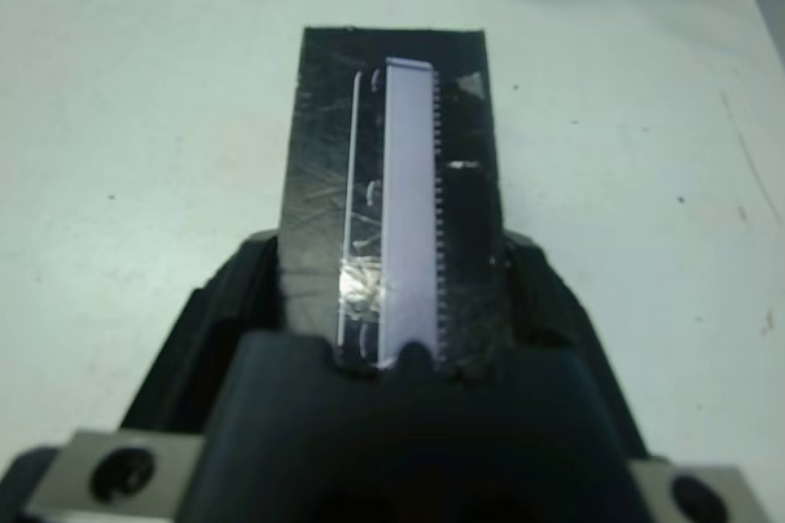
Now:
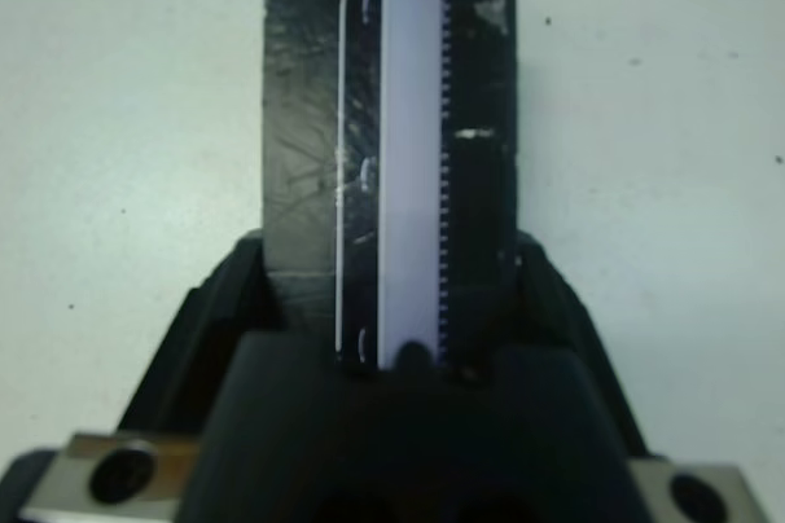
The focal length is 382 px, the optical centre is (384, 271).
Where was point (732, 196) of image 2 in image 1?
[644, 212]
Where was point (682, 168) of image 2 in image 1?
[605, 188]
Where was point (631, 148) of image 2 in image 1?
[568, 169]
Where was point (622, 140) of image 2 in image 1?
[562, 163]
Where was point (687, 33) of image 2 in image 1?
[612, 111]
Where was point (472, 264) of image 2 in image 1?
moved
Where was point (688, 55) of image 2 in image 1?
[612, 124]
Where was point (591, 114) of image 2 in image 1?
[541, 145]
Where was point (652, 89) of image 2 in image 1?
[585, 139]
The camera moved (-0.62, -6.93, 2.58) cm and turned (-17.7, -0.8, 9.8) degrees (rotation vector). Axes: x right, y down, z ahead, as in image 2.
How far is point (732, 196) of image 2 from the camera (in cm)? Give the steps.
Match in image 1: (644, 212)
Lens distortion: small
With the camera's turn undone = (644, 212) rotated by (17.7, 0.8, -9.8) degrees = (659, 27)
Parallax in y = 27 - 196 = -169 px
Pixels from centre = 27 - 271 = -244 px
Depth = (focal length * move down - pixels from centre * move ahead) / parallax = (382 * (-6.93) - (-244) * 2.58) / (-169) = (-2647.26 - (-629.52)) / (-169) = -2017.74 / (-169) = 11.9 cm
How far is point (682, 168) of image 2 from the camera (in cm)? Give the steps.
Match in image 1: (605, 188)
Lens distortion: small
With the camera's turn undone = (605, 188) rotated by (17.7, 0.8, -9.8) degrees = (614, 4)
Parallax in y = 4 - 168 = -164 px
Pixels from centre = 4 - 271 = -267 px
Depth = (focal length * move down - pixels from centre * move ahead) / parallax = (382 * (-6.93) - (-267) * 2.58) / (-164) = (-2647.26 - (-688.86)) / (-164) = -1958.4 / (-164) = 11.9 cm
